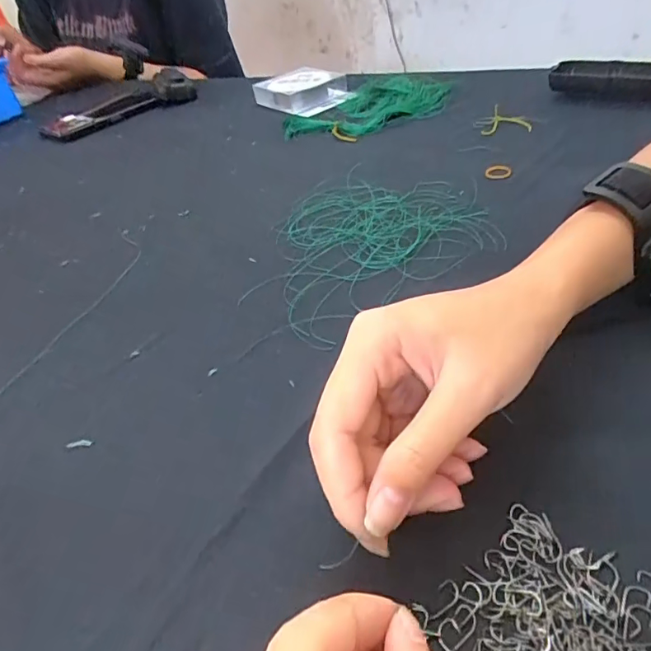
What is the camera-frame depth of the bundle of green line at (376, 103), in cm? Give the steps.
Opposite edges: (285, 137), (447, 83)
True span across the line of sight ~ 19.1 cm
Span in the image = sqrt((447 - 285)**2 + (137 - 83)**2) = 171 px
Focal length ~ 490 px
Depth = focal length * true span / span in the image = 490 * 19.1 / 171 = 54.7 cm
